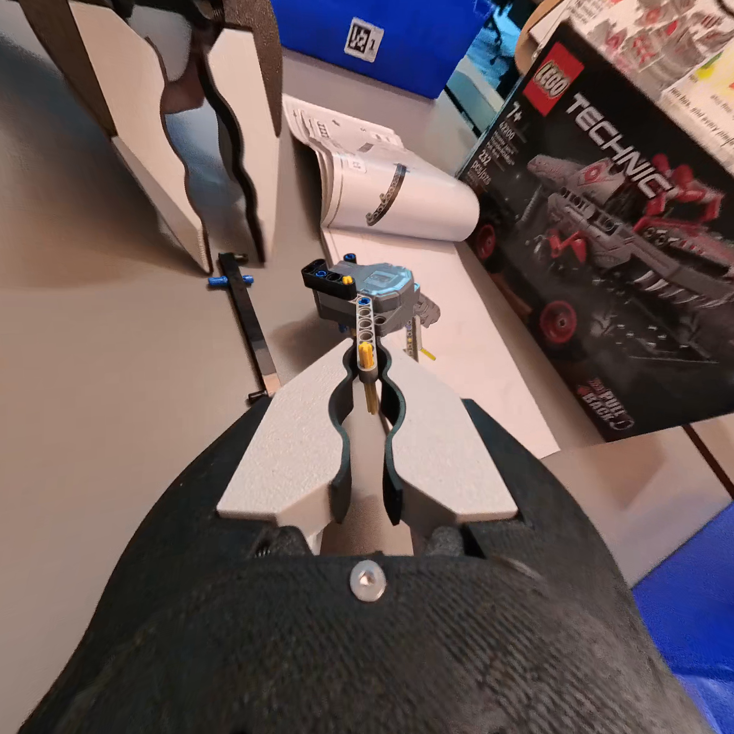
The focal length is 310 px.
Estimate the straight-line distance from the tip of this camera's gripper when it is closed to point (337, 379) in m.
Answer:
0.055

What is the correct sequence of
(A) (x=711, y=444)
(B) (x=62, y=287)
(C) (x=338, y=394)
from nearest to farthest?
(C) (x=338, y=394)
(B) (x=62, y=287)
(A) (x=711, y=444)

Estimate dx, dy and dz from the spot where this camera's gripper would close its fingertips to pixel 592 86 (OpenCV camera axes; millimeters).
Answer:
(144, -165, 44)

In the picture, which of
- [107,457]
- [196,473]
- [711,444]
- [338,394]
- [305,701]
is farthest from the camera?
[711,444]

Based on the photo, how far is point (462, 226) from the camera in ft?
0.832

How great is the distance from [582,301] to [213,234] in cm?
26.2

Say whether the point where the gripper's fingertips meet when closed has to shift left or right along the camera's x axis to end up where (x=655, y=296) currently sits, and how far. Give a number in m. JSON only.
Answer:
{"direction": "right", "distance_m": 0.185}

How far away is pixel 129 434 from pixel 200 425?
0.086 feet

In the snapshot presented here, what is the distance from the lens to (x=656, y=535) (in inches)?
8.63

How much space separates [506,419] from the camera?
213mm

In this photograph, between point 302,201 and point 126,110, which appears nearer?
point 126,110

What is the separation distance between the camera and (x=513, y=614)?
0.151 ft

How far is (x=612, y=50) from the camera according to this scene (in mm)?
283

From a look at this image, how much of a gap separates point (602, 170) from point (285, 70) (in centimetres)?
31.9

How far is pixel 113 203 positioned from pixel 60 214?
2.5 centimetres

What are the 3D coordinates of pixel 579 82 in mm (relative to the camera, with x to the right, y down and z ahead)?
(139, -186, 201)

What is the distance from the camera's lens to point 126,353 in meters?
0.142

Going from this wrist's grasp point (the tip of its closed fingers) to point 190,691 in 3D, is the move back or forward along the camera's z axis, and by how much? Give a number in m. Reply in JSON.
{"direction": "back", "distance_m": 0.113}

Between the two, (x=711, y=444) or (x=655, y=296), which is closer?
(x=655, y=296)

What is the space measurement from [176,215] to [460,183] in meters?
0.220

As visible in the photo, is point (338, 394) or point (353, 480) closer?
point (338, 394)

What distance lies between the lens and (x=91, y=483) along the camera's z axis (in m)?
0.117

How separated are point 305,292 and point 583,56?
23.3cm

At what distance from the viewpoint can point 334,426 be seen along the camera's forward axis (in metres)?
0.085

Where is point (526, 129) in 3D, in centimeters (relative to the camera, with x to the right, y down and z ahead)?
(12.0, -18.0, 23.3)

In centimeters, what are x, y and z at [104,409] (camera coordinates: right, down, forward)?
(-11.1, 1.8, 13.0)

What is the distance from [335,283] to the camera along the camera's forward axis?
140 millimetres
